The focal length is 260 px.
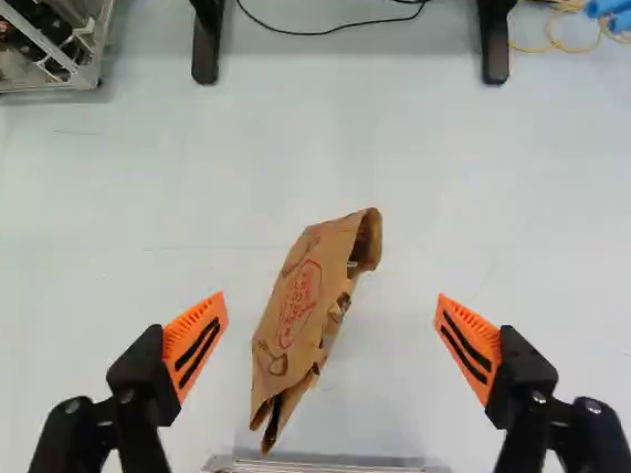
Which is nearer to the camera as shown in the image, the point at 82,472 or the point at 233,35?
the point at 82,472

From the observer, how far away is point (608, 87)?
0.74m

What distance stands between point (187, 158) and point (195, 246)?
0.848 feet

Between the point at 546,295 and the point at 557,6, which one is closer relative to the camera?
the point at 546,295

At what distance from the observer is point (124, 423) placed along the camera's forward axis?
9.6cm

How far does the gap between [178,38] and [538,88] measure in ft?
3.63

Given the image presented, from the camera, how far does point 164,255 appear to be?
0.74 m

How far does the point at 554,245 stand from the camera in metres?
0.67

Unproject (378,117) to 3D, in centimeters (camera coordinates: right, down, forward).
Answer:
(18.5, -34.4, 76.9)

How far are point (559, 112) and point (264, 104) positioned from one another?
2.849 ft

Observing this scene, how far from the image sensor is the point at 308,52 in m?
0.82

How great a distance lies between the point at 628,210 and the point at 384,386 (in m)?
0.84

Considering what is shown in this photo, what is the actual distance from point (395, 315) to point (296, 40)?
2.836ft

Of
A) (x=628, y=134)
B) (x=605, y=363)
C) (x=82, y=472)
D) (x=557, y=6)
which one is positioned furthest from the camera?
(x=557, y=6)

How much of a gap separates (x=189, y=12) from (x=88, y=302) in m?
0.92

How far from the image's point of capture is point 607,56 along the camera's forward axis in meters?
0.76

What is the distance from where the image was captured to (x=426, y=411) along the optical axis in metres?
0.63

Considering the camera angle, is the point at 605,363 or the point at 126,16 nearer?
the point at 605,363

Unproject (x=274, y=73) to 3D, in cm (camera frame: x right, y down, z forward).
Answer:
(-12.0, -48.7, 81.4)

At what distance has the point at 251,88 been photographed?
0.81 m

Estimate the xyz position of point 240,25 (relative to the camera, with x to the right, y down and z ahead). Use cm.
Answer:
(-23.1, -65.3, 85.1)

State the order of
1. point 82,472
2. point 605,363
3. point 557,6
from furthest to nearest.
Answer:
point 557,6
point 605,363
point 82,472

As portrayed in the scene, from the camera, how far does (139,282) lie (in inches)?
28.96
